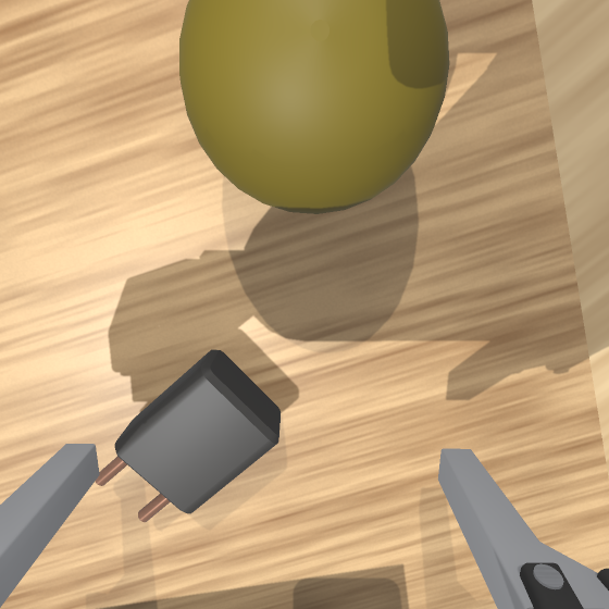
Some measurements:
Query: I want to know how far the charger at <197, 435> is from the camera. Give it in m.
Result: Maybe 0.120 m.
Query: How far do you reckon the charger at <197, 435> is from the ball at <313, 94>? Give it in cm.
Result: Roughly 9.6 cm in a straight line.
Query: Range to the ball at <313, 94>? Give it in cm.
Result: I'd estimate 6.7 cm.
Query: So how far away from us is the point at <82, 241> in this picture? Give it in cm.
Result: Roughly 12.6 cm from the viewpoint.
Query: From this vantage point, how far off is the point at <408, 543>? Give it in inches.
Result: I'd say 6.1 in.
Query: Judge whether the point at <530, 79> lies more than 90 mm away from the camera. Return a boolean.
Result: true
